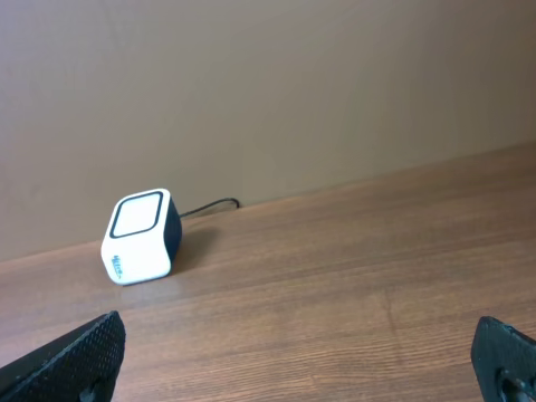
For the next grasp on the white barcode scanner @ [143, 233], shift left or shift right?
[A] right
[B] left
[B] left
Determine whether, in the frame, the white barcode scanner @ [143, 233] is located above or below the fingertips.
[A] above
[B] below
[A] above
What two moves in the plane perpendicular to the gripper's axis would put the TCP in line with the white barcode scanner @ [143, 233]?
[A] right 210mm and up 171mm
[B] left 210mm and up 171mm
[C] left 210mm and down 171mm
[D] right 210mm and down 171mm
[C] left 210mm and down 171mm
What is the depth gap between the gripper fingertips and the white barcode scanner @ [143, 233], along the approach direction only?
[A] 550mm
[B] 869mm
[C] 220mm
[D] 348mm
[D] 348mm
